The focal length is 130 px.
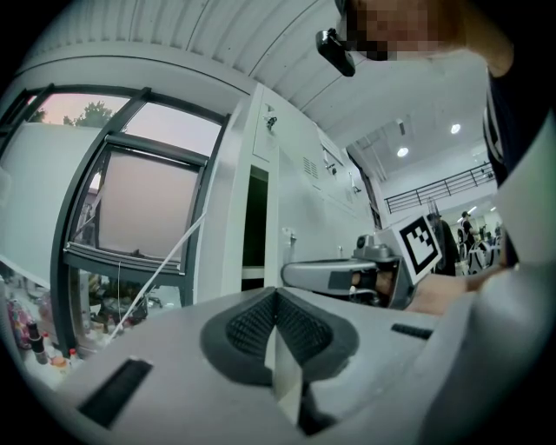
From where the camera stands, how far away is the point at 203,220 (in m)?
0.54

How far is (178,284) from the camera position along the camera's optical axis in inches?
23.56

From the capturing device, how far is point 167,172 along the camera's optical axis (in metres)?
0.73

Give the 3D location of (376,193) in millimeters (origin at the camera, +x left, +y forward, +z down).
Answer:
(-4081, 4582, -1212)

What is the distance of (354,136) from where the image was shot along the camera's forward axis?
1357 mm

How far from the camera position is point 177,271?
0.62 metres

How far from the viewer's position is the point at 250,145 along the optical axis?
27.2 centimetres

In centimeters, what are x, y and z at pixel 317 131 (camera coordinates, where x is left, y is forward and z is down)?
(-19.8, 55.7, -45.1)

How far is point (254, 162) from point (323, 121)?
72.10 inches

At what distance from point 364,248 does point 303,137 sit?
1.492ft

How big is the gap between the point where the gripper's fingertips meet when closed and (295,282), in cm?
3.2

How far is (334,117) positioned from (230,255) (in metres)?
2.02

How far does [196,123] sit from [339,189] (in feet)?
4.56

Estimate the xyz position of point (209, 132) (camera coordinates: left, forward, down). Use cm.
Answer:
(64.3, 102.2, -86.0)

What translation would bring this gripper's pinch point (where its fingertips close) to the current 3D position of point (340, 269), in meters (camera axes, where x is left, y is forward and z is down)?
(-0.054, 0.008, -0.007)

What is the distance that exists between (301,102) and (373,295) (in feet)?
6.19

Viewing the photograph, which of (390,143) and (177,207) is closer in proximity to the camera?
(177,207)

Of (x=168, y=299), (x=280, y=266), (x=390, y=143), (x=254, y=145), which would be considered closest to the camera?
(x=280, y=266)

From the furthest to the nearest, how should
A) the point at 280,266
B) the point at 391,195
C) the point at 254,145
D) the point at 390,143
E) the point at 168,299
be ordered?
the point at 391,195 > the point at 390,143 > the point at 168,299 > the point at 254,145 > the point at 280,266

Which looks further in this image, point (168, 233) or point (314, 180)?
point (168, 233)

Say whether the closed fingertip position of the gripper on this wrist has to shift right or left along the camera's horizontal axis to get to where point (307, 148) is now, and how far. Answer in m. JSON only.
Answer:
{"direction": "right", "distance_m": 0.104}

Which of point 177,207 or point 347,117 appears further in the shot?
point 347,117

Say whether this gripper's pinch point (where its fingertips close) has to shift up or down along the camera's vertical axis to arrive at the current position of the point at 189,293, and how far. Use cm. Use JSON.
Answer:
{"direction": "down", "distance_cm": 36.0}

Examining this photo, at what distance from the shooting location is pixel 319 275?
125 millimetres

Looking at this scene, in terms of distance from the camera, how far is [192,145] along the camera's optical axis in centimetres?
89.8

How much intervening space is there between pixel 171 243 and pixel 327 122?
213.4 cm

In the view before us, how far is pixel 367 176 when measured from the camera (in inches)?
193.79
